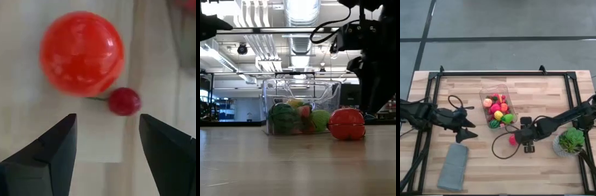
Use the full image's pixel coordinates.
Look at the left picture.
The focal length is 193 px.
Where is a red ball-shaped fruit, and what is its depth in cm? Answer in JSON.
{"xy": [81, 53], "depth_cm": 10.5}
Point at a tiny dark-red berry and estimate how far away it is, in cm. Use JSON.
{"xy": [124, 100], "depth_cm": 13.7}
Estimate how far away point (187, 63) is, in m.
0.164
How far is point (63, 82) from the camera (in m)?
0.110
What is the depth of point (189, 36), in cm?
16.3
